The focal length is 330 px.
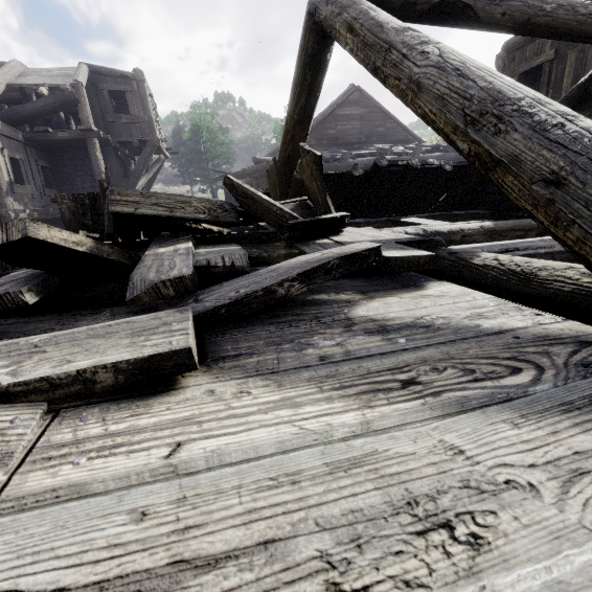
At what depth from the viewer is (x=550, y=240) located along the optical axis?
319 centimetres

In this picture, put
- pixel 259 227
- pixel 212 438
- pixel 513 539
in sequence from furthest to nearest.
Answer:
pixel 259 227, pixel 212 438, pixel 513 539

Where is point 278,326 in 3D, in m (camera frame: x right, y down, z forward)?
(-0.09, 0.15, 1.65)

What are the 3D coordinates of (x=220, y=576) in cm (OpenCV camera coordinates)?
(-12, 46, 55)

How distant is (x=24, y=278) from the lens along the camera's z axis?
6.33 feet

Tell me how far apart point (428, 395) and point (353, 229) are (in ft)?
10.7

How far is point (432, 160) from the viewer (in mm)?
7537

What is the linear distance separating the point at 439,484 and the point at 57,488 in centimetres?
84

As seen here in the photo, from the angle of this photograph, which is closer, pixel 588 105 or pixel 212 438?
pixel 212 438

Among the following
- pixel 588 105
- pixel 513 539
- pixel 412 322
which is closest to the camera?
pixel 513 539

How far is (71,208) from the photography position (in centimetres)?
396

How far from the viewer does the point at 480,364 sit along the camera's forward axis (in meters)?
1.19

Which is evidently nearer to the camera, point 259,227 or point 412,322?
point 412,322

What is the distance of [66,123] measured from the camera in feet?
60.6

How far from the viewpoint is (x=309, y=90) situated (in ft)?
16.8

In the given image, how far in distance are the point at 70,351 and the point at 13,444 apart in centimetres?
39

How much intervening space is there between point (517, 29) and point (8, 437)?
674 centimetres

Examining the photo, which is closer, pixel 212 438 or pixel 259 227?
pixel 212 438

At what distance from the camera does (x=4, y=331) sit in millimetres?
1812

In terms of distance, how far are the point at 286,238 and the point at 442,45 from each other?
5.66 feet

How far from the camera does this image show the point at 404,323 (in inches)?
63.1

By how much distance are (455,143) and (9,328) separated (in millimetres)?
2778

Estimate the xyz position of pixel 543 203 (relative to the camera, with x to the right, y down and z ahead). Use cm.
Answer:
(110, -41, 149)
